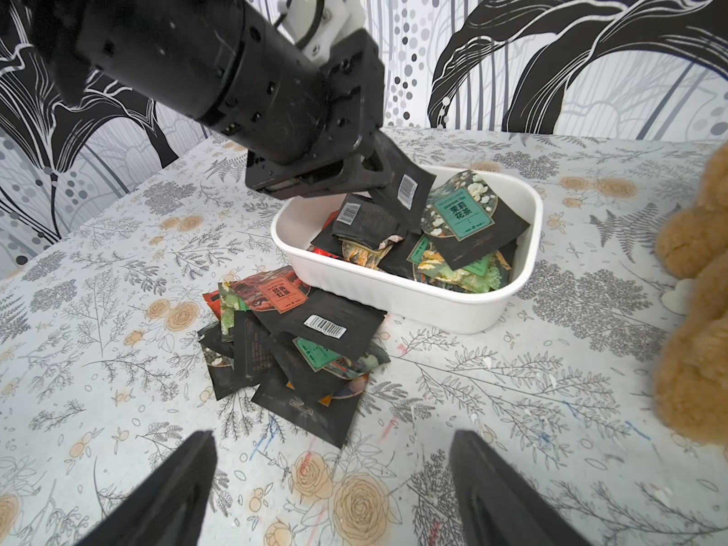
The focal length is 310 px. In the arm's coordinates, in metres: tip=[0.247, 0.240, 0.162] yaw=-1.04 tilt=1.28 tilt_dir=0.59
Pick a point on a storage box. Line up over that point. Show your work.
Storage box: pixel (411, 293)
Going straight down, the gripper lands at: (377, 537)
Offset right in the image ≈ 0.046 m
Offset up in the image ≈ 0.138 m
Image right, in the arm's axes = (cos(yaw), sin(yaw)) = (cos(-1.04), sin(-1.04)) = (0.506, -0.862)
Image up, in the arm's axes = (-sin(yaw), cos(yaw)) = (0.862, 0.506)
Move = offset right × image right + offset up × image up = 0.046 × (0.506, -0.862) + 0.138 × (0.862, 0.506) = (0.142, 0.030) m
Target = tip + move = (0.247, 0.240) + (0.142, 0.030) = (0.389, 0.270) m
Distance to move = √(0.142² + 0.030²) = 0.145 m
Lined up before the move (within 0.02 m)? 0.145 ≥ 0.02, so no
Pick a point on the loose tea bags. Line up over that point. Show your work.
Loose tea bags: pixel (293, 340)
Going straight down, the gripper lands at: (377, 537)
Offset right in the image ≈ -0.060 m
Offset up in the image ≈ 0.123 m
Image right, in the arm's axes = (cos(yaw), sin(yaw)) = (cos(-1.04), sin(-1.04)) = (0.506, -0.862)
Image up, in the arm's axes = (-sin(yaw), cos(yaw)) = (0.862, 0.506)
Move = offset right × image right + offset up × image up = -0.060 × (0.506, -0.862) + 0.123 × (0.862, 0.506) = (0.076, 0.114) m
Target = tip + move = (0.247, 0.240) + (0.076, 0.114) = (0.323, 0.354) m
Distance to move = √(0.076² + 0.114²) = 0.137 m
Lined up before the move (within 0.02 m)? 0.137 ≥ 0.02, so no
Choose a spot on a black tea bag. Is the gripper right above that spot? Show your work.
Black tea bag: pixel (406, 189)
Going straight down, the gripper lands at: (377, 537)
Offset right in the image ≈ 0.051 m
Offset up in the image ≈ 0.185 m
Image right, in the arm's axes = (cos(yaw), sin(yaw)) = (cos(-1.04), sin(-1.04)) = (0.506, -0.862)
Image up, in the arm's axes = (-sin(yaw), cos(yaw)) = (0.862, 0.506)
Move = offset right × image right + offset up × image up = 0.051 × (0.506, -0.862) + 0.185 × (0.862, 0.506) = (0.185, 0.050) m
Target = tip + move = (0.247, 0.240) + (0.185, 0.050) = (0.432, 0.290) m
Distance to move = √(0.185² + 0.050²) = 0.192 m
Lined up (within 0.02 m)? 0.192 ≥ 0.02, so no
